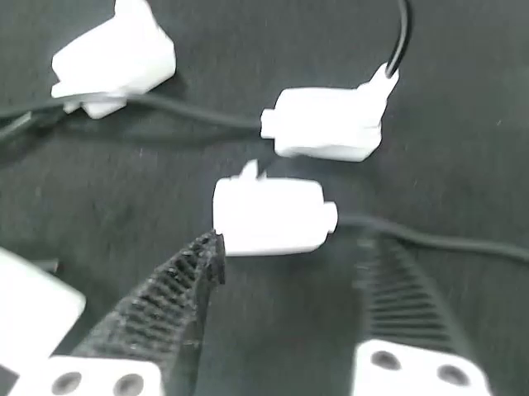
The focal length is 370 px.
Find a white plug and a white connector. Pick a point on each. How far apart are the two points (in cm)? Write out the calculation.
White plug: pixel (126, 55), depth ≈ 16.5 cm
White connector: pixel (265, 216), depth ≈ 16.1 cm
Offset across the image ≈ 9.3 cm
Depth offset = 16.5 - 16.1 = 0.4 cm
Total distance = √(offset across the image² + depth offset²) = √(9.3² + 0.4²) = 9.3 cm
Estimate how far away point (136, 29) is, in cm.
15.8
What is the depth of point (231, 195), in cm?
16.1
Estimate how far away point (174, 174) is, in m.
0.180
